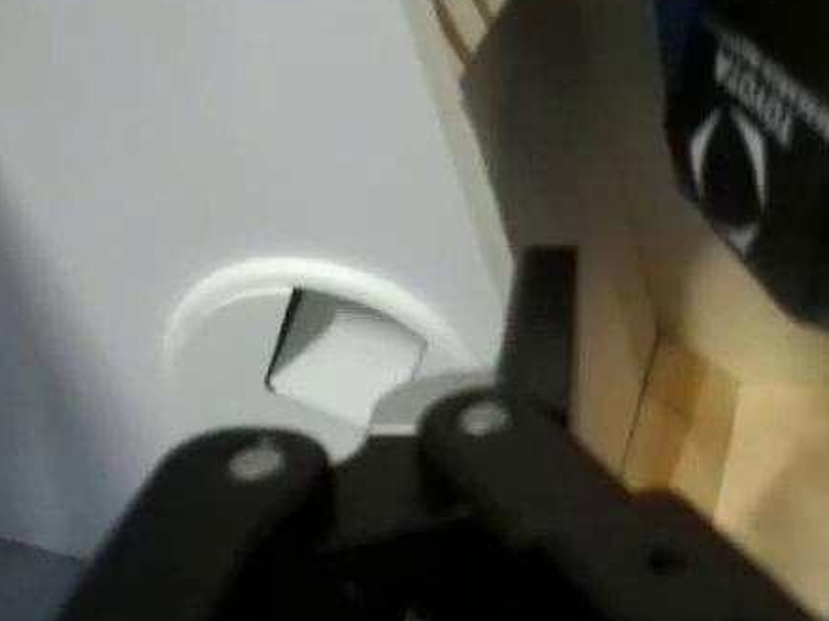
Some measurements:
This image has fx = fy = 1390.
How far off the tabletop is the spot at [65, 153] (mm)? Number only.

0

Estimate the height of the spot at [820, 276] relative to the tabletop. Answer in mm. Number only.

66

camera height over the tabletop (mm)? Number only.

218

